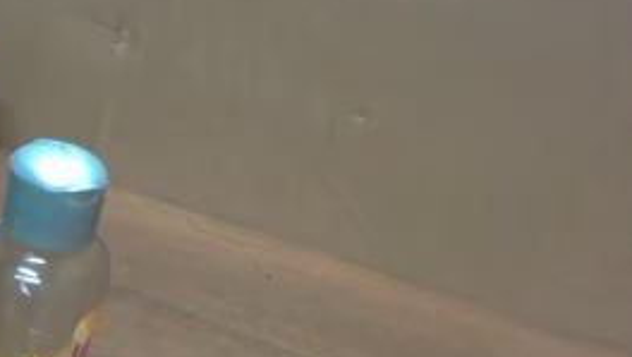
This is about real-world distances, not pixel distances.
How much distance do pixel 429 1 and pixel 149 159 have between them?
244 millimetres

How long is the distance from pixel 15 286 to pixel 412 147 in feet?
1.409

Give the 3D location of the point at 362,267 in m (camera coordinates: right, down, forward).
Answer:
(0.035, 0.072, 0.647)

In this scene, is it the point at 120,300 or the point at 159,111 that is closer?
the point at 120,300

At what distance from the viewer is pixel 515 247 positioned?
0.642 m

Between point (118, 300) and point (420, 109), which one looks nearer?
point (118, 300)

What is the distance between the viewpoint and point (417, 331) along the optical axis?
57.5 centimetres

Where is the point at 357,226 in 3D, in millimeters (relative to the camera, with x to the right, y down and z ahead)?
(31, 39, 641)

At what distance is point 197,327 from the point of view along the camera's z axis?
47.8 cm

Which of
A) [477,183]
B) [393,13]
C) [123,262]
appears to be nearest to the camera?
[123,262]

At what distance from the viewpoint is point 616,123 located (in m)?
0.609

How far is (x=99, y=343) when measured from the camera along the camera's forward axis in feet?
1.393

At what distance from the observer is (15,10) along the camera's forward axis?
59.2cm

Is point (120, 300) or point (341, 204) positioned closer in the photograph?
point (120, 300)

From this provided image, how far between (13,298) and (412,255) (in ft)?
1.489

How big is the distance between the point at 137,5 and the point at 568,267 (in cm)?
38.9

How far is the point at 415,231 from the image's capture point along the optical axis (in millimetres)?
641

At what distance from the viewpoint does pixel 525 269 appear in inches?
25.52

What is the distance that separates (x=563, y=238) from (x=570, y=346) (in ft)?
0.279

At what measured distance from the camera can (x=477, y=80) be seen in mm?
601

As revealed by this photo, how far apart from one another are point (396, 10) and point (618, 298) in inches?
11.18

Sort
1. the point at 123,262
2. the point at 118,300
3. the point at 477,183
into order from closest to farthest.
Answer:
the point at 118,300, the point at 123,262, the point at 477,183

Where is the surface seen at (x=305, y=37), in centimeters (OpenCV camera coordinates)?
(-1.0, -10.5, 59.4)
